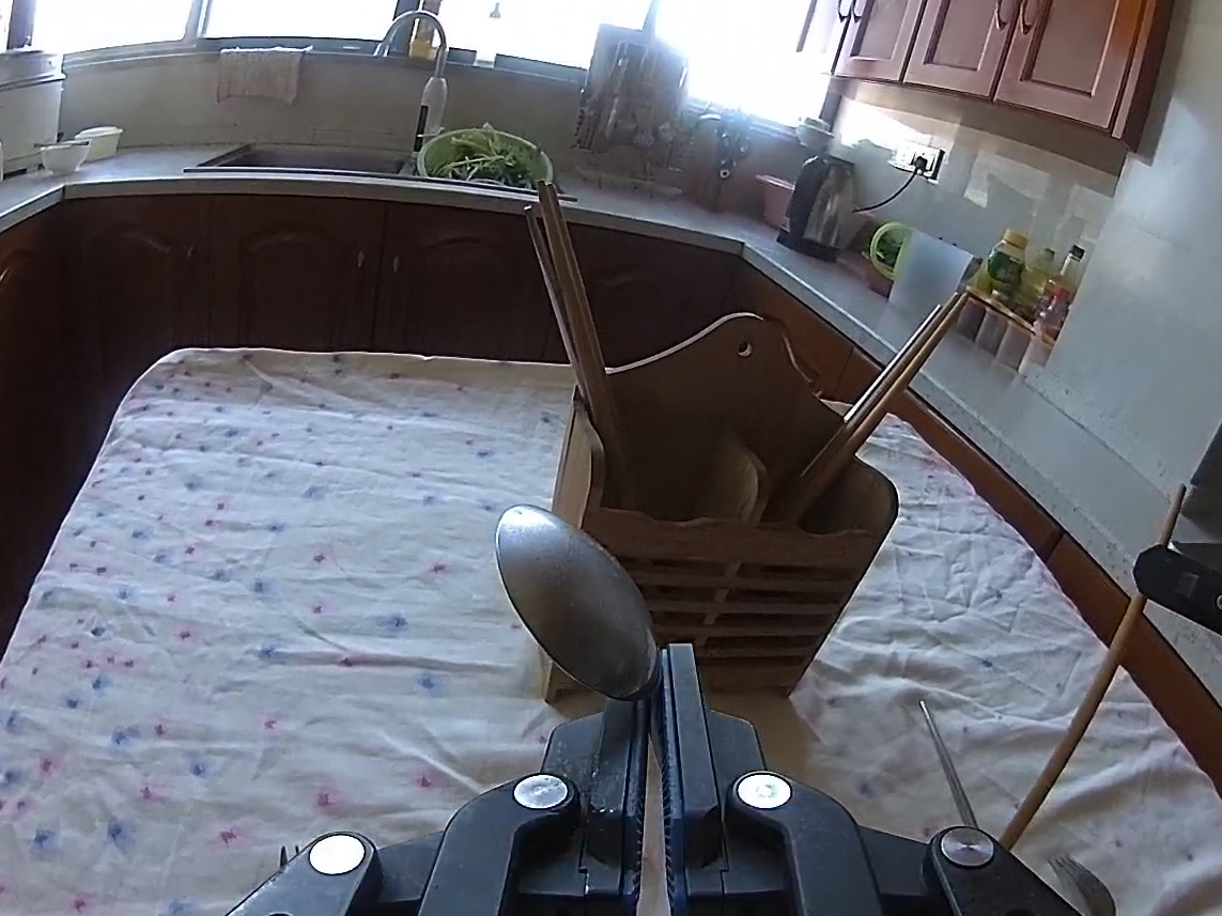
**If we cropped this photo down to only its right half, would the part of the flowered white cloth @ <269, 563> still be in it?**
no

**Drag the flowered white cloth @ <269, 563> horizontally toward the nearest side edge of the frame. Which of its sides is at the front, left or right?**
left

